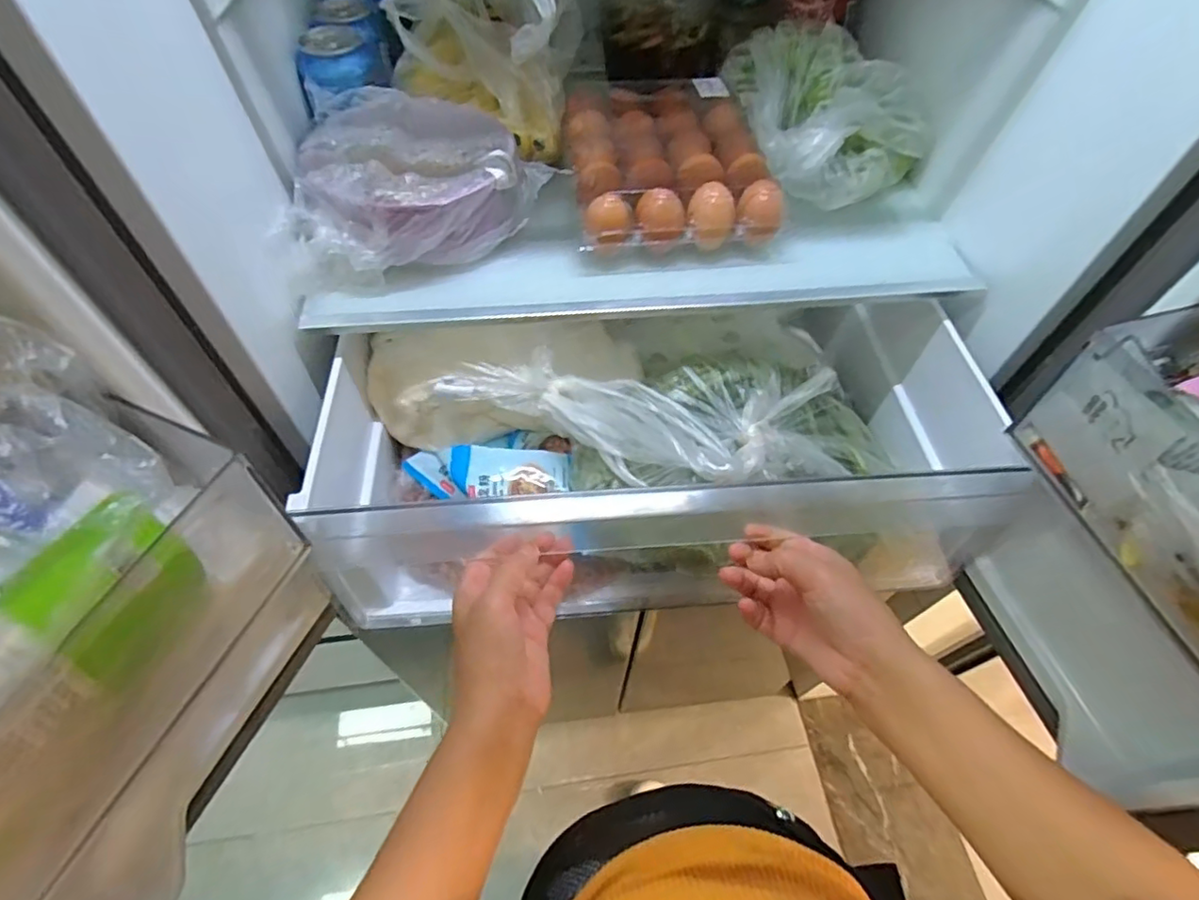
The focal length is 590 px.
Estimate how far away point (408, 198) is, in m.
0.468
